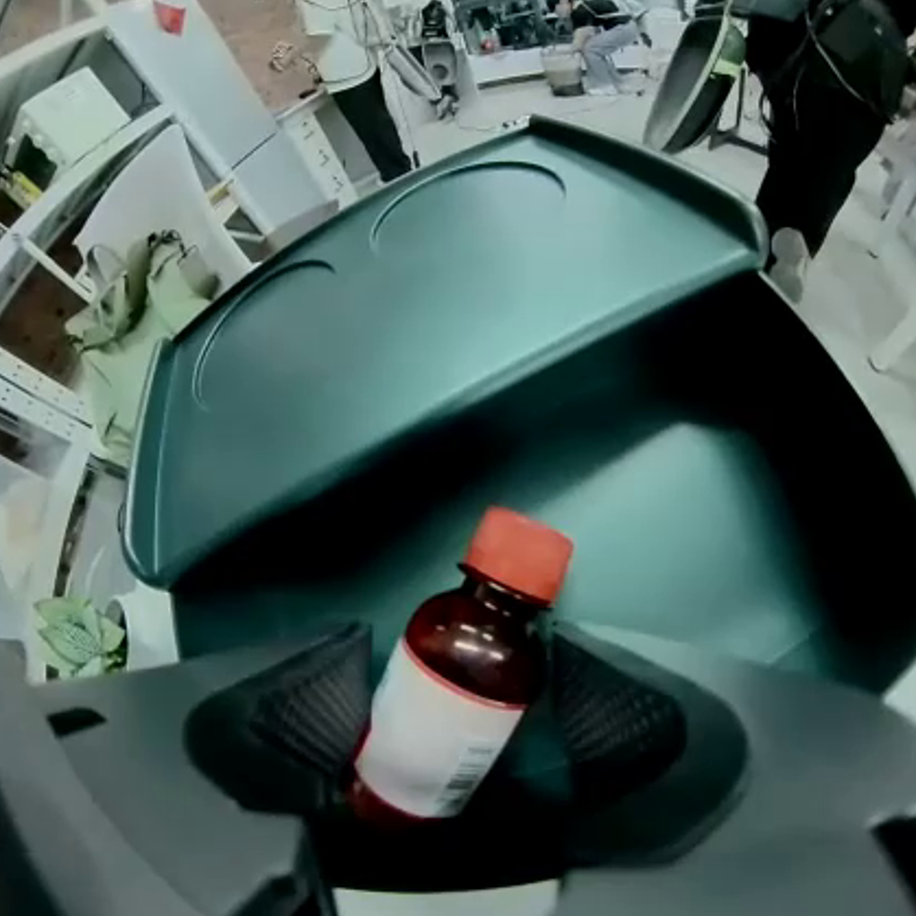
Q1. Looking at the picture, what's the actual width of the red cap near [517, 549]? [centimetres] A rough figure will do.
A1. Around 3 centimetres

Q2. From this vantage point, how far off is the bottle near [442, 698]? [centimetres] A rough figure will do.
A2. Around 7 centimetres

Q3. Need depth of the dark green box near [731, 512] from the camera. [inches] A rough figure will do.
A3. Around 4 inches

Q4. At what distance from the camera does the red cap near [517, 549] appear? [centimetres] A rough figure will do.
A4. Around 9 centimetres

